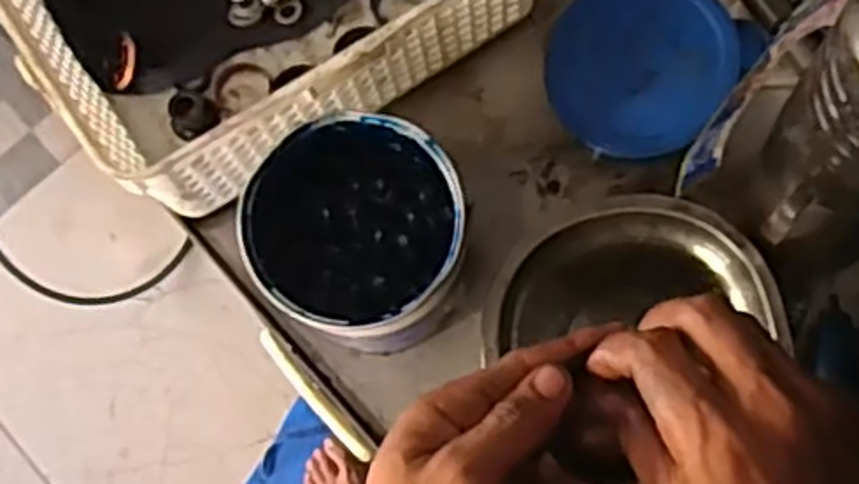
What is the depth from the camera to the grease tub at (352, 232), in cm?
50.8
